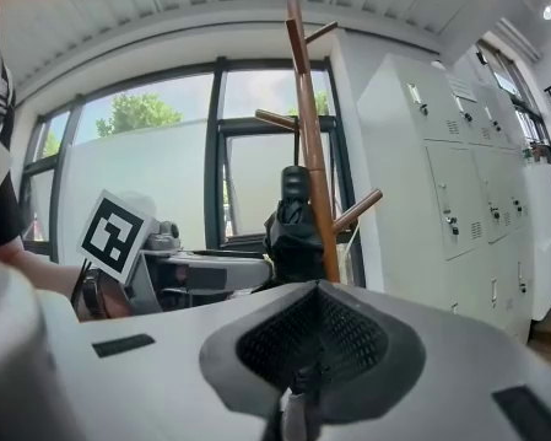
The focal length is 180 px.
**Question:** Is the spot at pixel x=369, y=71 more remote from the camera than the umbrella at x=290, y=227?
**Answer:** Yes

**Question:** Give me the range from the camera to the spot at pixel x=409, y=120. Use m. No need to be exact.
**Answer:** Maybe 0.50 meters.

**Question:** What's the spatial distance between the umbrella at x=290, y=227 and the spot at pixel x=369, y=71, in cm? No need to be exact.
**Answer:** Looks like 140 centimeters.

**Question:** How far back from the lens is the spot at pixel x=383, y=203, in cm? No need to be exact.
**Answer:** Maybe 80 centimeters.

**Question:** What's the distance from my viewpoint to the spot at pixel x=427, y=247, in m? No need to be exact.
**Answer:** Somewhere near 0.53 meters.

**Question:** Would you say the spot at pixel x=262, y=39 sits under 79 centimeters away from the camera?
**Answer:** No

